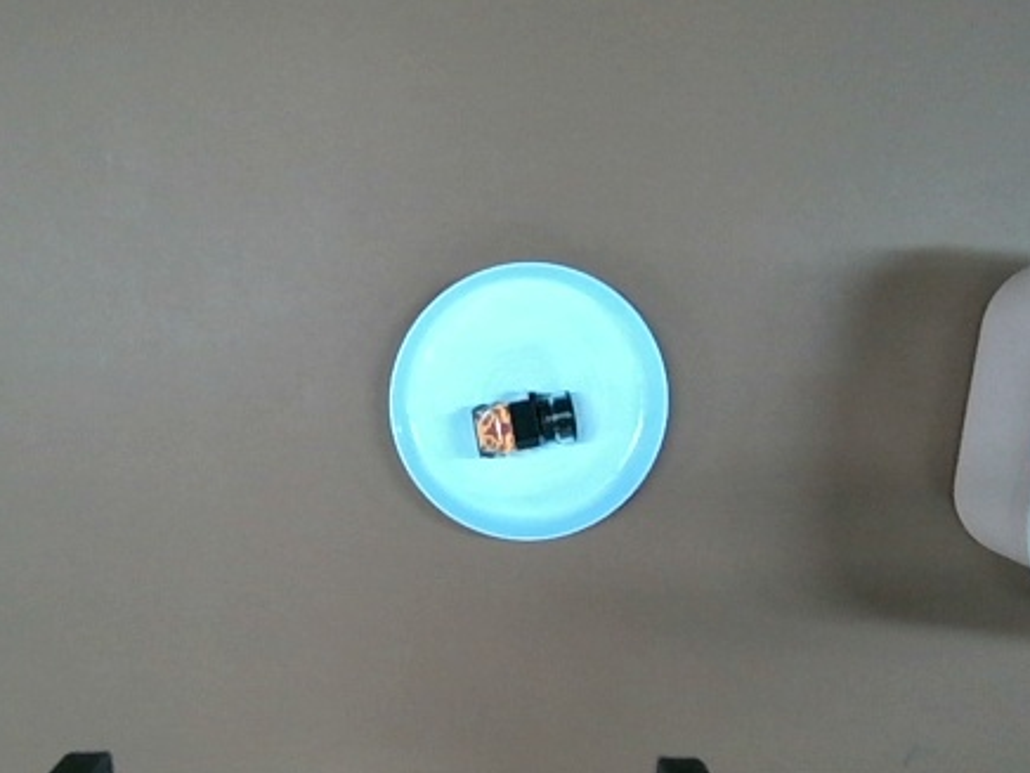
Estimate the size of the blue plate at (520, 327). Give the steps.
True size ~ 18.5 cm
Edges: (529, 263), (529, 540)
Size in the image = 540 - 263 = 277 px
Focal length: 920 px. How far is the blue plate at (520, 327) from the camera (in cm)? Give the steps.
Depth = focal length * true size / size in the image = 920 * 18.5 / 277 = 61.4 cm
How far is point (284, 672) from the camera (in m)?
0.65
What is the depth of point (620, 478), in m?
0.62
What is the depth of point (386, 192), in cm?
61.8
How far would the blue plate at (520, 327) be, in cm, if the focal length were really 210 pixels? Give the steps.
Depth = focal length * true size / size in the image = 210 * 18.5 / 277 = 14.0 cm
